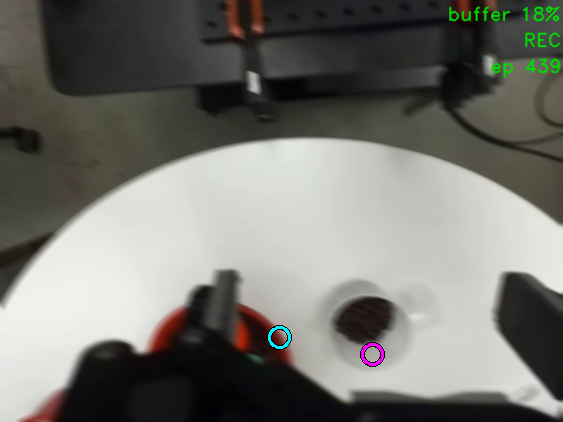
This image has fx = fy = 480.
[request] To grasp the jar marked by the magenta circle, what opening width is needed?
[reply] 11.9 cm
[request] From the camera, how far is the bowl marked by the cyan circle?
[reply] 54.5 cm
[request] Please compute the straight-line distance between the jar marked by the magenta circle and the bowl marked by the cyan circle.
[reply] 12.4 cm
